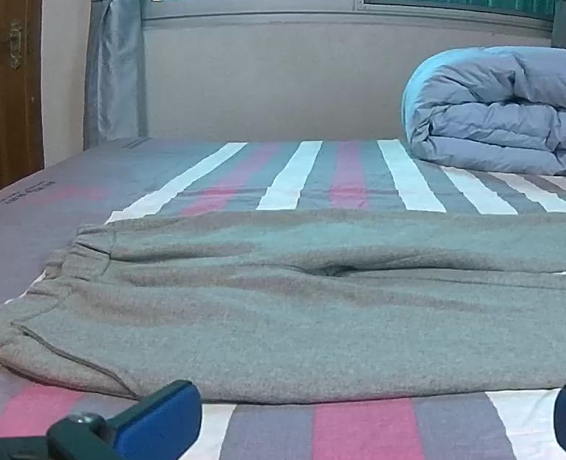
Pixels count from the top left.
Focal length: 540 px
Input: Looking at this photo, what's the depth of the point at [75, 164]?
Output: about 1.127m
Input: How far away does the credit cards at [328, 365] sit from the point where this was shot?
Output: can't see any credit cards
